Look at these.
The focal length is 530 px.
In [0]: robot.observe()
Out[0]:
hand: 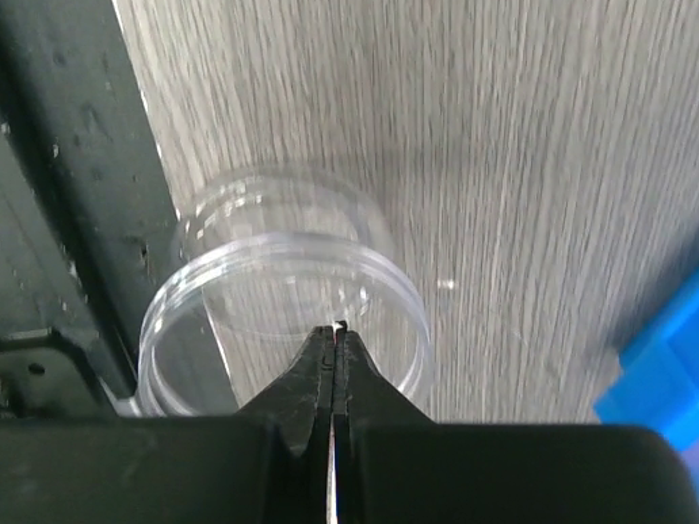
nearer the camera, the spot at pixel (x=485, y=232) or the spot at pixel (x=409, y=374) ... the spot at pixel (x=485, y=232)
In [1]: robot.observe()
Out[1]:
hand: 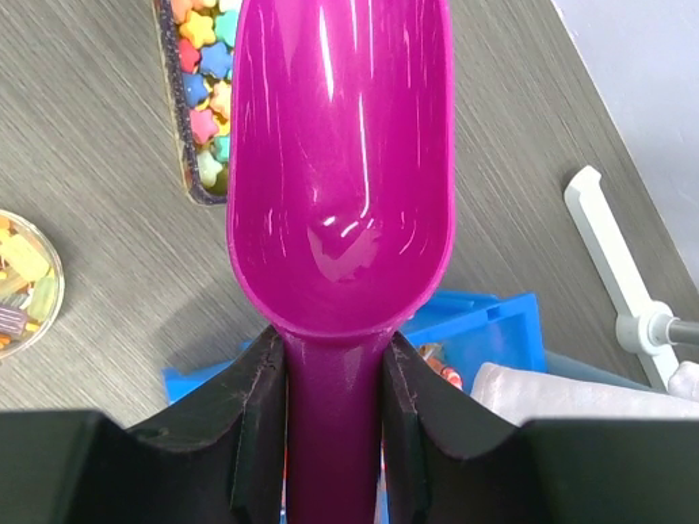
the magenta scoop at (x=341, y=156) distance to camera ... 140 millimetres
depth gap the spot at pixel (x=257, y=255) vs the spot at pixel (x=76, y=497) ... 96 millimetres
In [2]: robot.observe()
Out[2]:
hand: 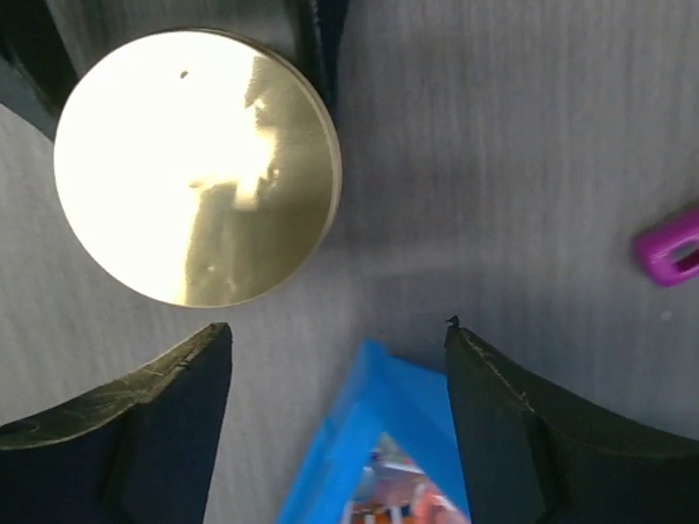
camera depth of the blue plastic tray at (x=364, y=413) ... 190 millimetres
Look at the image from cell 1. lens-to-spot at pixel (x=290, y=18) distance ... 131 millimetres
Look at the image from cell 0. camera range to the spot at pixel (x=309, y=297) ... 209 millimetres
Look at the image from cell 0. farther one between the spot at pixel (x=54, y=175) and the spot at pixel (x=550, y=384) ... the spot at pixel (x=550, y=384)
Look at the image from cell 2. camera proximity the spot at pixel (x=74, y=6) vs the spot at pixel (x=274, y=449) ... the spot at pixel (x=74, y=6)
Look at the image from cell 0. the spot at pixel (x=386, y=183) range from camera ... 184 millimetres
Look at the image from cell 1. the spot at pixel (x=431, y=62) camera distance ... 124 millimetres
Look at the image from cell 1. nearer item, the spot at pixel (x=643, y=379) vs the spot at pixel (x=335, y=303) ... the spot at pixel (x=335, y=303)
